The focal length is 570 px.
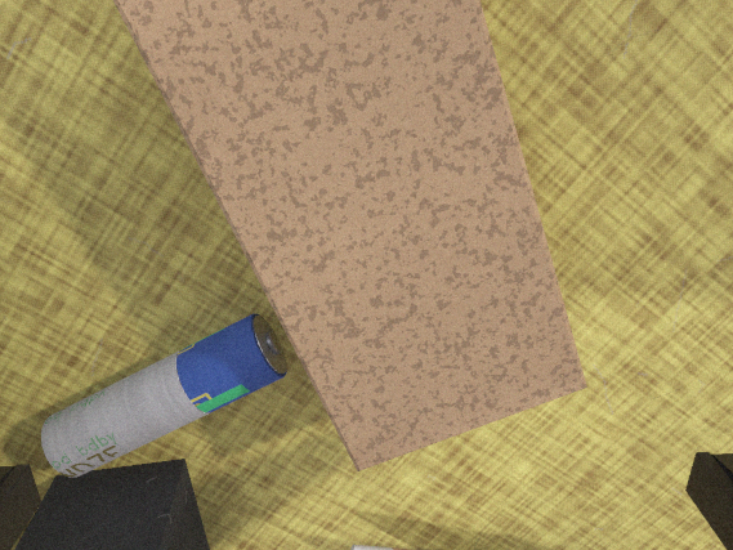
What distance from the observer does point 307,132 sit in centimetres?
8.1

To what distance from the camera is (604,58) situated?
0.351 ft

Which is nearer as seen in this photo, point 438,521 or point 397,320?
point 397,320

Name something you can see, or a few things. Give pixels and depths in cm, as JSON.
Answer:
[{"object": "battery", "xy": [164, 397], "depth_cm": 11.1}, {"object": "cube", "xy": [116, 526], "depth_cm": 11.7}, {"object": "box", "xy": [365, 180], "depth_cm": 8.5}]

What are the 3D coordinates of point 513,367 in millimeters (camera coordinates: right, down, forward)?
(26, 16, 101)

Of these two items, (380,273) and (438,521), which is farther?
(438,521)

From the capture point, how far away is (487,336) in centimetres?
9.8

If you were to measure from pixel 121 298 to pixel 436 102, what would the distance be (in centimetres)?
7.6

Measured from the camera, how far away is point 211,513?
5.59 inches

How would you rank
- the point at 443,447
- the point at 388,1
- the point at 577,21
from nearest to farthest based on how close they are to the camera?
the point at 388,1 < the point at 577,21 < the point at 443,447

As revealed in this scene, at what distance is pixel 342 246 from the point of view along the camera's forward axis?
0.089 m

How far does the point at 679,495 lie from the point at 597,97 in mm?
109

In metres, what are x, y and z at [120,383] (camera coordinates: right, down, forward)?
(-0.050, 0.022, 0.117)

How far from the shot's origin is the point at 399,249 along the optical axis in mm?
90

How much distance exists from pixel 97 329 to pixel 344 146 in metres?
0.071

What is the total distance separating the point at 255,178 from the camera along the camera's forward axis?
83 millimetres

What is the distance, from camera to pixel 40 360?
12.1 cm

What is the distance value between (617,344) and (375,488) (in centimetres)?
6.8
